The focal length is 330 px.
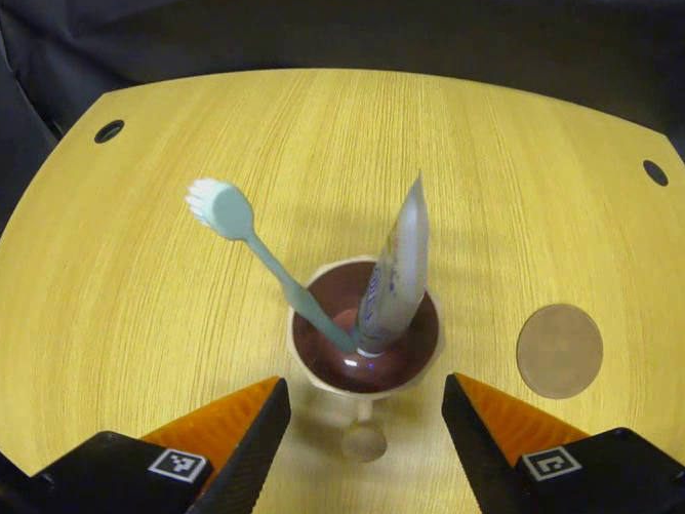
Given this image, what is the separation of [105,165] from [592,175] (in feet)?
2.026

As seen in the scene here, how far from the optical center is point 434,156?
1.026ft

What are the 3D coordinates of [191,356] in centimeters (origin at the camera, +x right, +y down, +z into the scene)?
(-12.1, 8.9, 23.0)

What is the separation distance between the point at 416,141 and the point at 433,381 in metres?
0.268

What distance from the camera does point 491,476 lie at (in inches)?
2.89

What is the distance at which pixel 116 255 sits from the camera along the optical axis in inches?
10.77

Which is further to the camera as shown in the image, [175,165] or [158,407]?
[175,165]

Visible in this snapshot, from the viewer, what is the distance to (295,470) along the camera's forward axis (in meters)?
0.188

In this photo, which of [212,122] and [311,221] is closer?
[311,221]

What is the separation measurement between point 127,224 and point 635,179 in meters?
0.623

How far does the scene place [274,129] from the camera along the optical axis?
34.3cm

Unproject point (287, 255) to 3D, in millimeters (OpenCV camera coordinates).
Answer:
(-46, -1, 270)

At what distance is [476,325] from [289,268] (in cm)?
15.7

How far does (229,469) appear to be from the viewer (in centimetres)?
7.4

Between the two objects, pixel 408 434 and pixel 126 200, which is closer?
pixel 408 434

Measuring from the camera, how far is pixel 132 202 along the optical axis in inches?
11.94

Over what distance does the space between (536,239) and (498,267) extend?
5.6 cm

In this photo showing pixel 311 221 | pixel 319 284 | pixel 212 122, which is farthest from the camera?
pixel 212 122

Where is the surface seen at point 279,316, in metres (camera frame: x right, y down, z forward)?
(-0.049, 0.052, 0.246)

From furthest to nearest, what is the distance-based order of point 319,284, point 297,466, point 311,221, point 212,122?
point 212,122 > point 311,221 > point 297,466 > point 319,284

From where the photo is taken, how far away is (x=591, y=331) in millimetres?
219

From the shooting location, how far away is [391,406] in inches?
8.23

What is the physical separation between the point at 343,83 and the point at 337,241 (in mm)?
270
